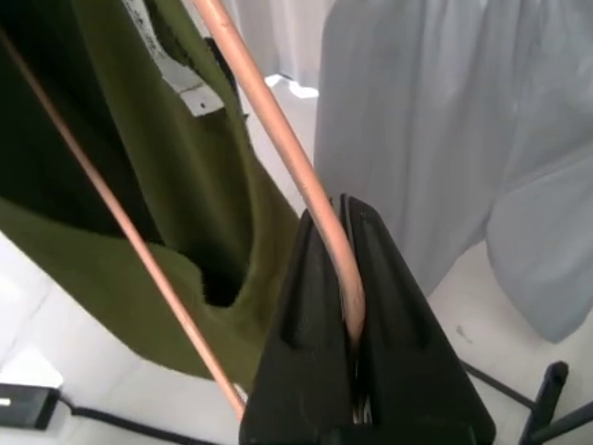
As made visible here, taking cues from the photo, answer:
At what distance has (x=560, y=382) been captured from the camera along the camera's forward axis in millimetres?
960

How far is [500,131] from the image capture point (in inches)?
17.23

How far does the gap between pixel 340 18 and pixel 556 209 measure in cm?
41.5

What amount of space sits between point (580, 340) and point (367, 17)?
1039 mm

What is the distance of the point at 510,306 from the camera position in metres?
1.13

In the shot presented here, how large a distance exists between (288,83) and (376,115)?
4.838 ft

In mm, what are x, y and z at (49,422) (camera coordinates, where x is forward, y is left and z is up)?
(1080, 604, -490)

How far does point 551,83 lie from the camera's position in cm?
39.0

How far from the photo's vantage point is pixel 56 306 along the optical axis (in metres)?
1.27

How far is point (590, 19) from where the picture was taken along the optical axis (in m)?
0.34

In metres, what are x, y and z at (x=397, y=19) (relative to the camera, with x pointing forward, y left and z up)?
(0.324, -0.075, 0.149)

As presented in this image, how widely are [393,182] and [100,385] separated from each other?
1.02m

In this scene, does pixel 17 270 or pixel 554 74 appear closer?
pixel 554 74

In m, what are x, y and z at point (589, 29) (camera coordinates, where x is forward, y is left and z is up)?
(0.350, -0.236, 0.155)

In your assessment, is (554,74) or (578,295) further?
(578,295)

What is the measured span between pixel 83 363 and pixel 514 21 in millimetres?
1221

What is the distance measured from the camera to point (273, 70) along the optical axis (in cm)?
174.8

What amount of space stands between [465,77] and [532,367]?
2.944 feet

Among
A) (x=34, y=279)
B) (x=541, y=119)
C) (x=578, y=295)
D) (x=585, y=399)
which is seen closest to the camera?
(x=541, y=119)

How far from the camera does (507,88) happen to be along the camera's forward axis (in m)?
0.39

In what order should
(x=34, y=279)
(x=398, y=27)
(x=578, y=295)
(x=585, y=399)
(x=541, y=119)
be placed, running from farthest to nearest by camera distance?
(x=34, y=279) → (x=585, y=399) → (x=578, y=295) → (x=541, y=119) → (x=398, y=27)

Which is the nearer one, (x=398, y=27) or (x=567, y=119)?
(x=398, y=27)

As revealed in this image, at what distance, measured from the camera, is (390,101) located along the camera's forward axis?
370 mm
